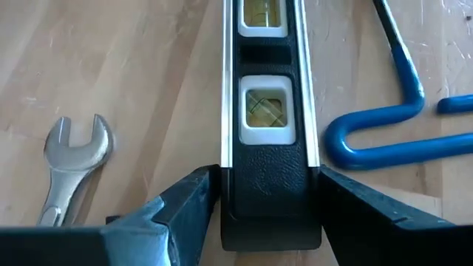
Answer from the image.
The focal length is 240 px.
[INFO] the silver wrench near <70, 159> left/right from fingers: left: 84 mm
